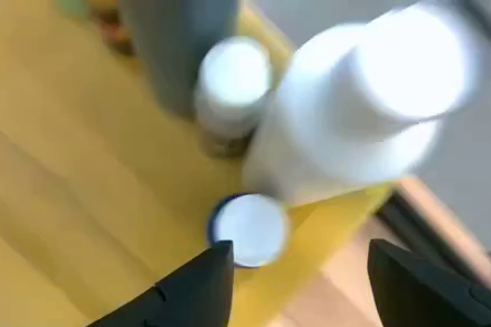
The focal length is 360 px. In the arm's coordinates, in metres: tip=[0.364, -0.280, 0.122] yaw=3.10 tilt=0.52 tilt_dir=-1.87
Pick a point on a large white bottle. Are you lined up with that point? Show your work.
Large white bottle: at (379, 75)
Where the gripper would land: (263, 251)
Gap right in the picture ≈ 0.007 m
Gap up in the picture ≈ 0.040 m
Picture right, in the arm's axes = (cos(yaw), sin(yaw)) = (cos(3.10), sin(3.10)) = (-0.999, 0.042)
Picture up, in the arm's axes = (-sin(yaw), cos(yaw)) = (-0.042, -0.999)
Move = gap right * picture right + gap up * picture up = 0.007 * (-0.999, 0.042) + 0.040 * (-0.042, -0.999) = (-0.009, -0.040) m
New position = tip + move = (0.364, -0.280) + (-0.009, -0.040) = (0.355, -0.320) m
Distance to move = sqrt((-0.009)^2 + (-0.040)^2) = 0.041 m
Lined up (within 0.02 m)? 0.041 >= 0.02, so no
